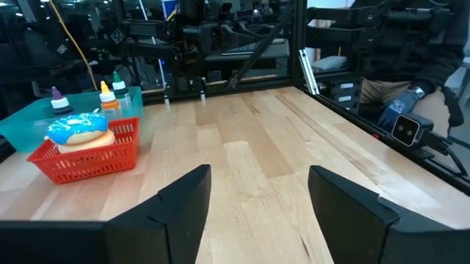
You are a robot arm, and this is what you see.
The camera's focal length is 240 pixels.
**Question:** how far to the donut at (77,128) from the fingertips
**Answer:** 35.7cm

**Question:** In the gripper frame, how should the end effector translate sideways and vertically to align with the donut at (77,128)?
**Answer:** 25.5cm to the left and 5.9cm down

